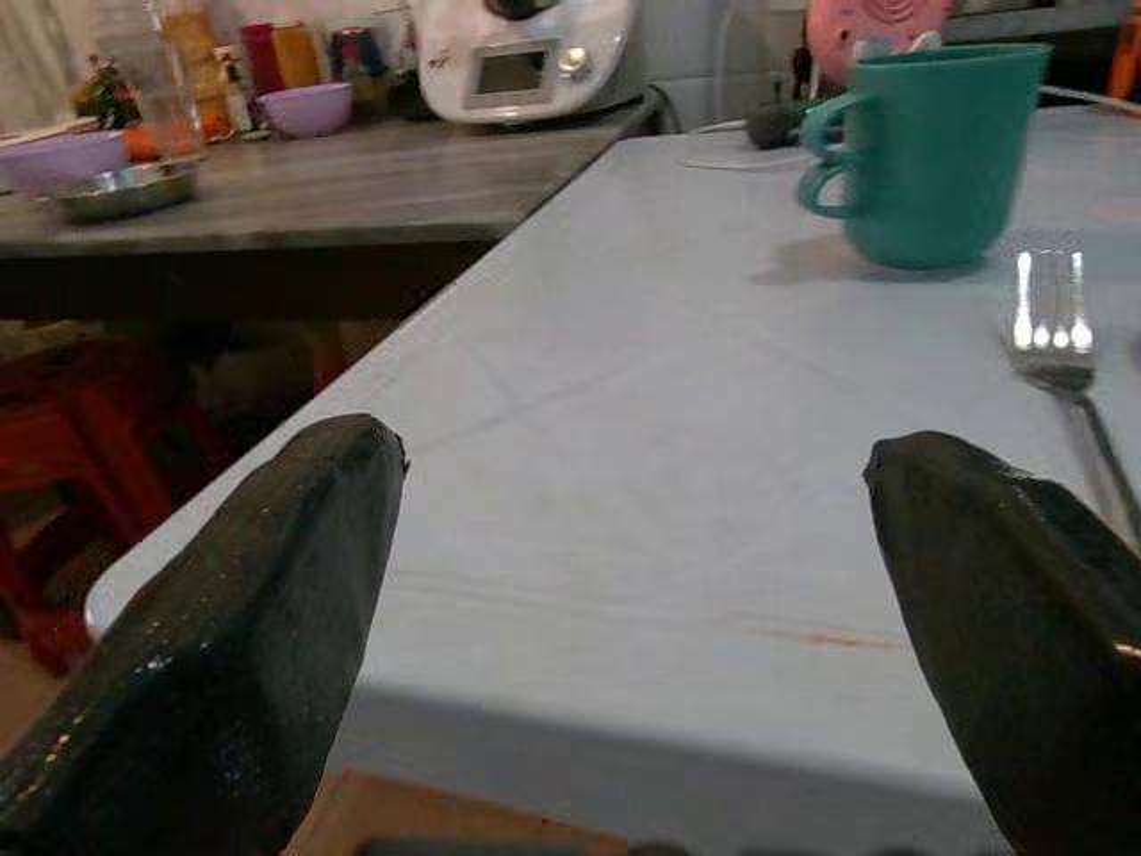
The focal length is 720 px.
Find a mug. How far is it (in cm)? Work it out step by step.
Location: (927, 150)
Opposite edges: (805, 147), (1024, 159)
Apparent size = √((1024 − 805)² + (159 − 147)²) = 219 px
Physical size ≈ 8.9 cm
Depth = focal length × physical size / apparent size = 720 × 8.9 / 219 = 29.3 cm
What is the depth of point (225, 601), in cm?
6.0
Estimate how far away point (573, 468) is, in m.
0.223
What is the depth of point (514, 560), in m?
0.188
